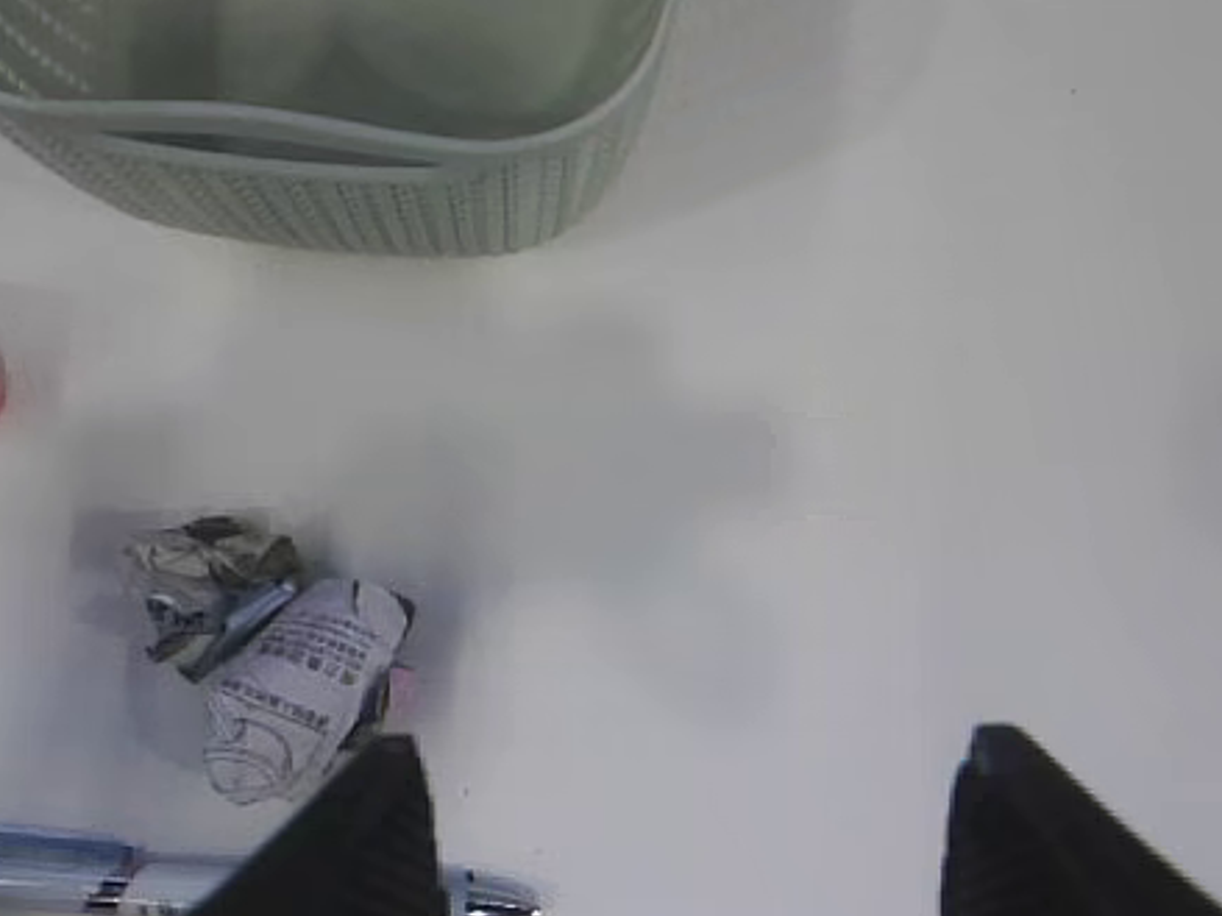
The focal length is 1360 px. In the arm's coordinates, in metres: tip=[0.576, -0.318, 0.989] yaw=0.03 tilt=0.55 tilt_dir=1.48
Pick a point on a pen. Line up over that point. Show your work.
Pen: at (137, 875)
Spot straight below the gripper: (608, 695)
Offset right in the picture ~ -0.101 m
Offset up in the picture ~ -0.037 m
Picture right, in the arm's axes = (cos(yaw), sin(yaw)) = (cos(0.03), sin(0.03)) = (1.000, 0.030)
Picture up, in the arm's axes = (-sin(yaw), cos(yaw)) = (-0.030, 1.000)
Move = offset right * picture right + offset up * picture up = -0.101 * (1.000, 0.030) + (-0.037) * (-0.030, 1.000) = (-0.100, -0.040) m
Goal = tip + move = (0.576, -0.318) + (-0.100, -0.040) = (0.476, -0.358) m
Distance to move = sqrt((-0.100)**2 + (-0.040)**2) = 0.108 m
Lined up to begin with (within 0.02 m)? 0.108 >= 0.02, so no
